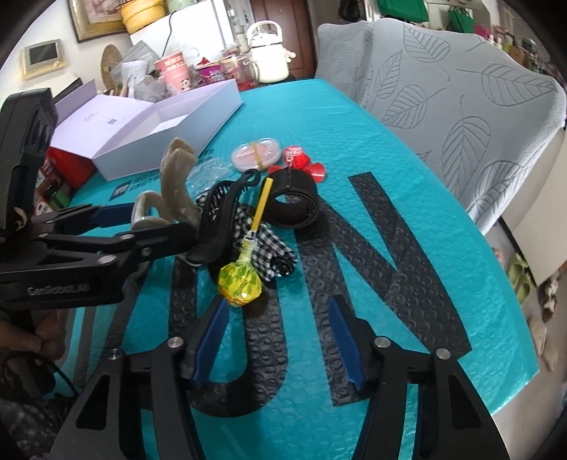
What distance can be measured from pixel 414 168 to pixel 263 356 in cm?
20.5

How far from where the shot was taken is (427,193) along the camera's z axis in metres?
0.154

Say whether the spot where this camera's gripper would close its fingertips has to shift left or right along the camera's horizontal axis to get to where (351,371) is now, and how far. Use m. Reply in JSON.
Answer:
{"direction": "right", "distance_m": 0.027}

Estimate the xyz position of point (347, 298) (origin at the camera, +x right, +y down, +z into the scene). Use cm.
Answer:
(4.2, 3.5, 12.6)

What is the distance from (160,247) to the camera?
11.3 cm

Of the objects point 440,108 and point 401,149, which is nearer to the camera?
point 401,149

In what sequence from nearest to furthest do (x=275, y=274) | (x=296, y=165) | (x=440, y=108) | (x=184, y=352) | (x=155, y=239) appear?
1. (x=184, y=352)
2. (x=155, y=239)
3. (x=275, y=274)
4. (x=296, y=165)
5. (x=440, y=108)

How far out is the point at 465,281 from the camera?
0.103m

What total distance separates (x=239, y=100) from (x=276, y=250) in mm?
373

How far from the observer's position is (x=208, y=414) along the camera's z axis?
0.094 metres

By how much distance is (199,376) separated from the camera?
2.42 inches

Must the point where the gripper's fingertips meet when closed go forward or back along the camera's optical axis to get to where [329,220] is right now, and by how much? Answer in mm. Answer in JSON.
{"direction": "forward", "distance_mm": 35}

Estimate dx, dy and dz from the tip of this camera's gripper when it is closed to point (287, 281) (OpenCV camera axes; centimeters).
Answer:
(0.4, -1.0, 1.2)

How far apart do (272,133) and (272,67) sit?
0.361 metres

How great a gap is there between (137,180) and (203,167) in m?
0.130

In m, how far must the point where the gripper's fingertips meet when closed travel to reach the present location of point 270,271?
0.020

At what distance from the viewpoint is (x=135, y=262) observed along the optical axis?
99 millimetres

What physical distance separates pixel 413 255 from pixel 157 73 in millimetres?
861

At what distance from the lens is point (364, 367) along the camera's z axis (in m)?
0.063

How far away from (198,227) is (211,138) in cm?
21.8

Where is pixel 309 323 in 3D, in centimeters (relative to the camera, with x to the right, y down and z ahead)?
(1.8, 4.9, 12.1)

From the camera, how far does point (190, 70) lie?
1.485 feet

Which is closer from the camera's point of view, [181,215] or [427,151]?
[181,215]

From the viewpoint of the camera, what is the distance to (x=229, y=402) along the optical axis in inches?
3.87

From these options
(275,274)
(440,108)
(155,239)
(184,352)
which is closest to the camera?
(184,352)

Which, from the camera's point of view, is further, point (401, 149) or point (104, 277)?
point (401, 149)

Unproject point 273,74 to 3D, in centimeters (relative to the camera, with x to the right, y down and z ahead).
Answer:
(-1.6, -44.8, 45.8)
